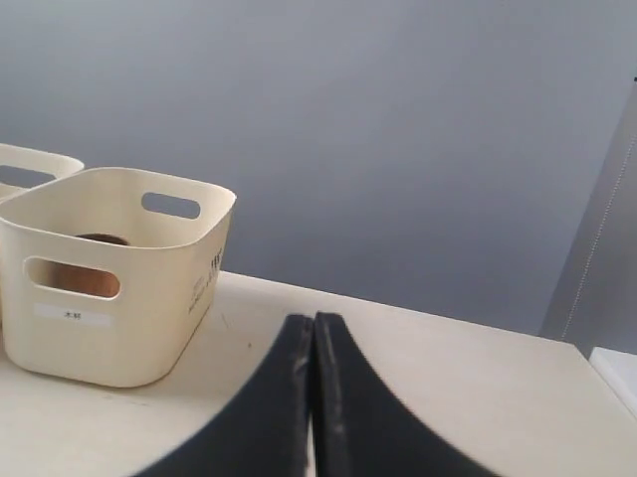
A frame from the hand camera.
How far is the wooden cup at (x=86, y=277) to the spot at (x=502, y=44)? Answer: 80.0 cm
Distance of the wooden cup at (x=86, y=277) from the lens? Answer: 51.6 cm
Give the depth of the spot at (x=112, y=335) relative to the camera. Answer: 42.2 cm
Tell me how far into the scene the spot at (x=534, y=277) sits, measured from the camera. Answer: 103.0 cm
